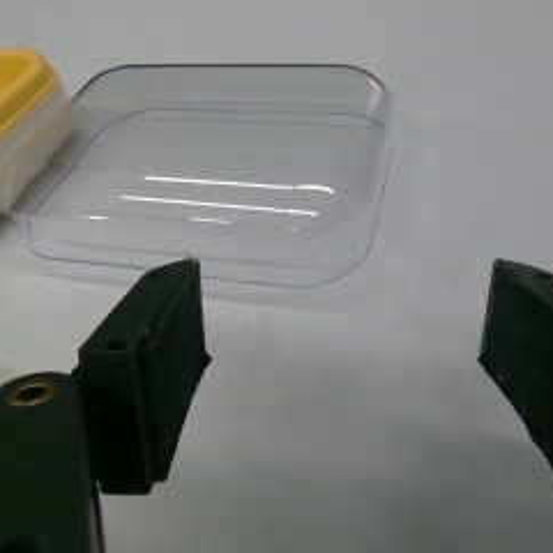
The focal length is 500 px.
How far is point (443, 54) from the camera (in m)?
0.235
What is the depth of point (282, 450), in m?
0.122
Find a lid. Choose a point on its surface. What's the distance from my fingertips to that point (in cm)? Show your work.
Where the fingertips would meet: pixel (340, 305), depth ~ 11.2 cm
Lid: pixel (217, 164), depth ~ 19.7 cm
Forward = object depth - fingertip depth = 19.7 - 11.2 = 8.5 cm
Right of the fingertips ~ -4.2 cm
Down from the fingertips ~ -5.0 cm
Total distance = sqrt(forward**2 + right**2 + down**2) = sqrt(8.5**2 + (-4.2)**2 + (-5.0)**2) = 10.7 cm
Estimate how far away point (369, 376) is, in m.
0.132
